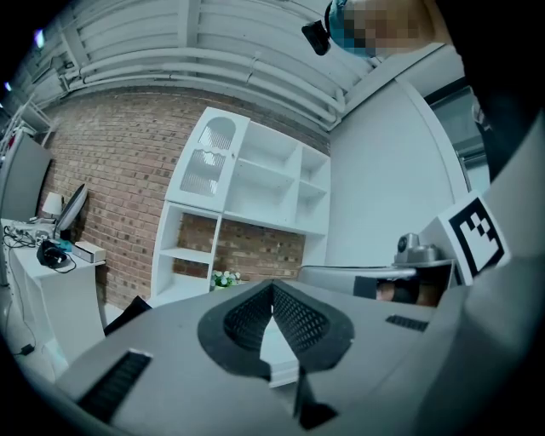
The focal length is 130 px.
**Question:** i need the depth for point (210, 243)
Measure in centimeters.
**Answer:** 85.9 centimeters

**Question:** Which of point (291, 276) or point (198, 288) is the shorter distance from the camera?
**Answer:** point (198, 288)

**Question:** Does the camera see point (233, 130) from a shorter distance than point (306, 250)?
**Answer:** yes

**Question:** Distance of point (218, 180) from camera < 130 centimeters?
**Answer:** yes

**Question:** Depth estimate for point (337, 184), please. Measure in centimeters.
**Answer:** 124.6 centimeters

**Question:** Estimate the true distance between point (291, 276) and point (306, 250). Measure in centimeters.
**Answer:** 26.4 centimeters

